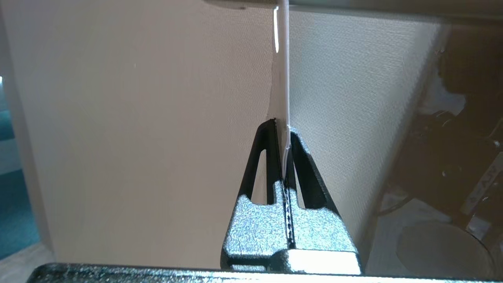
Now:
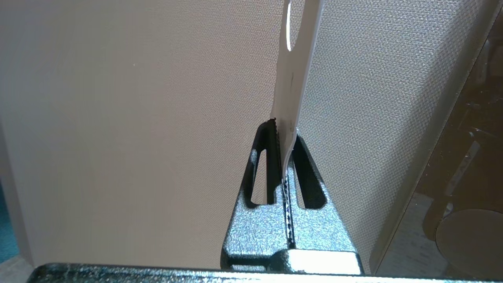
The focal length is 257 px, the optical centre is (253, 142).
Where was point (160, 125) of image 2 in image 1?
[172, 121]
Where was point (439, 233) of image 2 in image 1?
[422, 221]
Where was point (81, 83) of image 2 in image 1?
[99, 82]
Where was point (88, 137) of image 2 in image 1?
[105, 132]
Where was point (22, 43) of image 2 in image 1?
[44, 43]
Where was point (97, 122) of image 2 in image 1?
[114, 118]
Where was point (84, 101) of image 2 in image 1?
[102, 99]
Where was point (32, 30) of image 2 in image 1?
[53, 32]
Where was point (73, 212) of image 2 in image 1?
[91, 202]
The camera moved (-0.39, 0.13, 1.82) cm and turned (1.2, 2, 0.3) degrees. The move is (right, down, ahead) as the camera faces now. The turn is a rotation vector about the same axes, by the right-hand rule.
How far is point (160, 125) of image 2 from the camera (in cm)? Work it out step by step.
Match in image 1: (172, 121)
Lens distortion: small
With the camera's turn undone = (172, 121) rotated by (-1.2, -2, -0.3) degrees = (162, 127)
Parallax in x = 162 - 160 = 2 px, too small to triangulate
Depth by eye ≈ 25.8 cm
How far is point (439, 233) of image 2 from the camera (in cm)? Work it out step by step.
Match in image 1: (422, 221)
Lens distortion: small
With the camera's turn undone = (422, 221) rotated by (-1.2, -2, -0.3) degrees = (411, 224)
Parallax in x = 411 - 439 = -28 px
Pixels from centre = 411 - 253 = 158 px
Depth = (focal length · move right - pixels from centre · move ahead) / parallax = (257 · (-0.39) - 158 · 1.82) / (-28) = (-100.23 - 287.56) / (-28) = -387.79 / (-28) = 13.8 cm
